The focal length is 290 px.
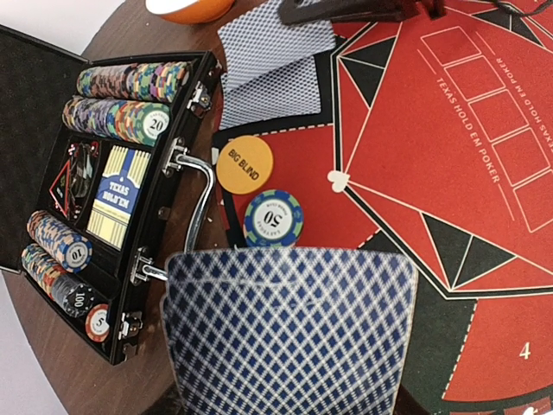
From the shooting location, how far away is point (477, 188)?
176mm

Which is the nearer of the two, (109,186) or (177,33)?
(109,186)

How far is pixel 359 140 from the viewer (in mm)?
206

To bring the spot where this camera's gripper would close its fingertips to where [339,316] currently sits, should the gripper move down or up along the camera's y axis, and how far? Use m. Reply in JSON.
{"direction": "up", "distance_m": 0.031}

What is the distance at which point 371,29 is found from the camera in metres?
0.216

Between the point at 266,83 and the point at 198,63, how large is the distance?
6.4 centimetres

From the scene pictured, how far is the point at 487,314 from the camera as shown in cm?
16.2

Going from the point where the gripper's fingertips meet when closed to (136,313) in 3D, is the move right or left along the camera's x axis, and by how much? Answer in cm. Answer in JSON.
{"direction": "left", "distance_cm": 13.2}

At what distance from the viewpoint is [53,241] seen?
0.765 feet

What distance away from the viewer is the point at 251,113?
8.96 inches

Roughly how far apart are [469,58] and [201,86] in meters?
0.232

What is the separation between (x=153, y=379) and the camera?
22.9 cm

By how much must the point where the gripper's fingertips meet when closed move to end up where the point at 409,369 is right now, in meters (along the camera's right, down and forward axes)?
(0.086, 0.055, 0.078)

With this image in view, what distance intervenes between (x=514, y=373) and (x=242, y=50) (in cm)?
31.3

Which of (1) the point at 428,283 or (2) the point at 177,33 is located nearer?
(1) the point at 428,283

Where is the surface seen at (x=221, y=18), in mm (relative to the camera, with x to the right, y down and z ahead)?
(-70, -220, 268)

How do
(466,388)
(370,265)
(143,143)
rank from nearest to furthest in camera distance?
(370,265)
(466,388)
(143,143)

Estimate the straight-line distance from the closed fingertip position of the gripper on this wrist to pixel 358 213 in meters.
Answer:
0.129

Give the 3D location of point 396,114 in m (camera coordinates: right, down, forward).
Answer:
(0.084, -0.077, 0.201)

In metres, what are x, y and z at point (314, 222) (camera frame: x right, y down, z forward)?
(0.021, 0.005, 0.206)

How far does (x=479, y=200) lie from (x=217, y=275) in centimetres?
19.3

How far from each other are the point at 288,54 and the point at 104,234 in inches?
8.71

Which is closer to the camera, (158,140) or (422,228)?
(422,228)

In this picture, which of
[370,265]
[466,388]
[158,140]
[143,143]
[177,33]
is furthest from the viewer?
[177,33]

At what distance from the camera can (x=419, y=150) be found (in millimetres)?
192

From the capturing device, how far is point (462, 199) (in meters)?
0.179

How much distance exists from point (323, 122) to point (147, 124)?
15.3cm
